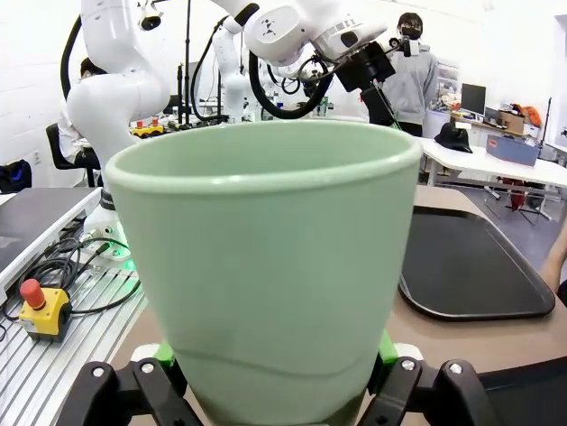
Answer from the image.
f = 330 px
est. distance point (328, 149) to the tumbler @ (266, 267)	7.1 cm
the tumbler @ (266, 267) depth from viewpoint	6.0 cm
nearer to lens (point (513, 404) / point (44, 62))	point (513, 404)
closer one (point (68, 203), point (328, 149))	point (328, 149)
